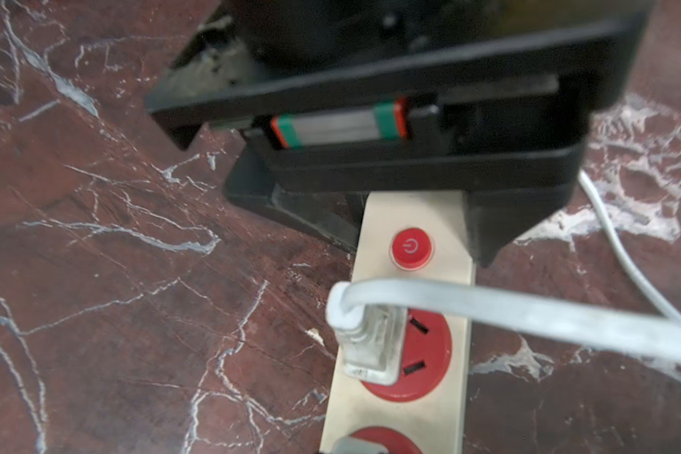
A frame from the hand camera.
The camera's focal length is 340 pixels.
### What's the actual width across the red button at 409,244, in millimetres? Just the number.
16

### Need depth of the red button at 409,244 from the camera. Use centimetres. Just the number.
13.3

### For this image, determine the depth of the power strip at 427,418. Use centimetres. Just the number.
11.2

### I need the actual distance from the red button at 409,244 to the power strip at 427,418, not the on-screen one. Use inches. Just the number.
2.3

